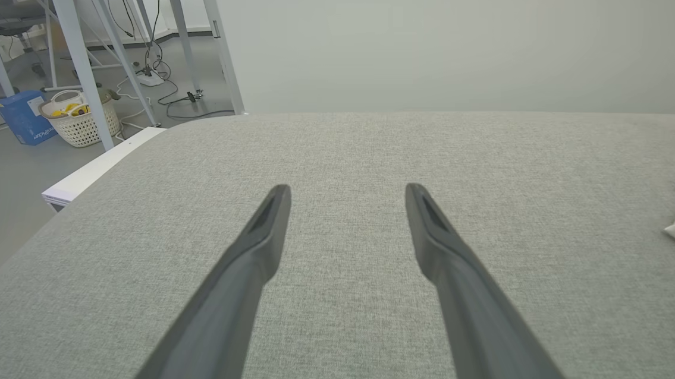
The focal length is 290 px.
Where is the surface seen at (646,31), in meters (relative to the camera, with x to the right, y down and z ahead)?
(0.553, -0.283, 0.475)

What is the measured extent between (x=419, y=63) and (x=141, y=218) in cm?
54.8

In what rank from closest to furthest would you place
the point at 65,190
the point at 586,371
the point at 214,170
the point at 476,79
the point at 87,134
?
the point at 586,371 → the point at 214,170 → the point at 476,79 → the point at 65,190 → the point at 87,134

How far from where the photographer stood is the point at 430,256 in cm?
8.3

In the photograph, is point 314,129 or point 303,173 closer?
point 303,173

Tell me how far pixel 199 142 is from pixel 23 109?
1348 mm

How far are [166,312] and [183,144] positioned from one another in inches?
9.84

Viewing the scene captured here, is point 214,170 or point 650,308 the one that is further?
point 214,170

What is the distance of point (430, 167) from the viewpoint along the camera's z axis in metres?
0.289

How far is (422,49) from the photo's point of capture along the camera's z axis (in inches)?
21.98

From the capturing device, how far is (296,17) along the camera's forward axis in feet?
1.822

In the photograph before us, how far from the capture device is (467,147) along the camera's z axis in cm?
31.6

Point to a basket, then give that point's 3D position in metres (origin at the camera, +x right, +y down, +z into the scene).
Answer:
[80,117], at (-0.988, -0.275, 1.060)

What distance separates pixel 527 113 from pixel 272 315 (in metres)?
0.417

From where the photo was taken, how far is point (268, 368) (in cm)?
16.8

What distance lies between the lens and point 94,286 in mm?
214

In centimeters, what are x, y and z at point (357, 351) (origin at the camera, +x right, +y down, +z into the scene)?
(1.1, 9.4, 17.1)

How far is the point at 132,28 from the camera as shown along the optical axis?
80.28 inches

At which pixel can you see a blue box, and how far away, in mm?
[21,124], 1115 mm
